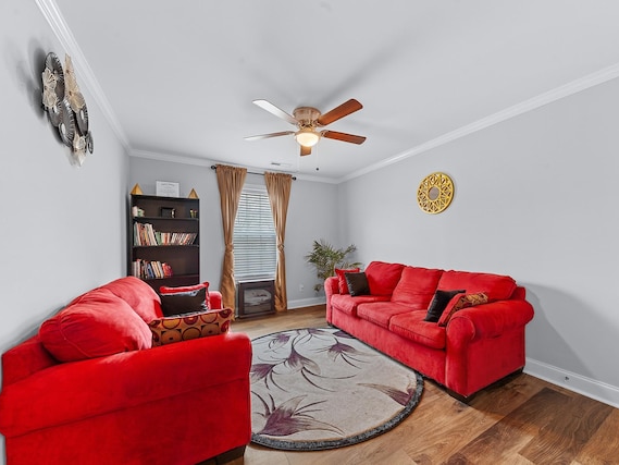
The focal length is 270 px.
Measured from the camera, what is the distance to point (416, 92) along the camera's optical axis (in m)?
2.48

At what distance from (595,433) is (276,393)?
7.58 feet

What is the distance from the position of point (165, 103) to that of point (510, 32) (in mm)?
2954

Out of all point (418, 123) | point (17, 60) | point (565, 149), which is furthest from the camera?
point (418, 123)

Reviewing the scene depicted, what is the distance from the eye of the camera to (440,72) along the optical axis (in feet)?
7.20

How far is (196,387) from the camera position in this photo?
58.0 inches

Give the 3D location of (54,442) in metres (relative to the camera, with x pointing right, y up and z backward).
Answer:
(-1.12, -0.93, -1.26)

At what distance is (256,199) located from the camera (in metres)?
5.14

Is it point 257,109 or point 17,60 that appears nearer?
point 17,60

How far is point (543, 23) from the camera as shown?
167 centimetres

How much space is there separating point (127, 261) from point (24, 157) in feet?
9.10

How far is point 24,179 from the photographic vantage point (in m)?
1.41

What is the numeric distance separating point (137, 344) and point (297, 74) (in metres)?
2.21

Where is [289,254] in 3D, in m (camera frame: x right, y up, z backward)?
(-0.36, -0.43, -5.35)

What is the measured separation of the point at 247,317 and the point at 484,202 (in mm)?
3936

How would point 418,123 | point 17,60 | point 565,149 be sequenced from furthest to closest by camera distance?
1. point 418,123
2. point 565,149
3. point 17,60

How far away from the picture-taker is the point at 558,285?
7.99ft

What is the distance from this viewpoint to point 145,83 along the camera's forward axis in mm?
2419

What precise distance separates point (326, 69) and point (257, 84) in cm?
63

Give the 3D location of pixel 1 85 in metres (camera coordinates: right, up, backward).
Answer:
(-1.34, 0.64, -1.25)

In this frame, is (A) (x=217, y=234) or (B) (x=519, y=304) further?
(A) (x=217, y=234)

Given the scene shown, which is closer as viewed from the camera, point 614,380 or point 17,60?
point 17,60

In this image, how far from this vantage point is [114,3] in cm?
161
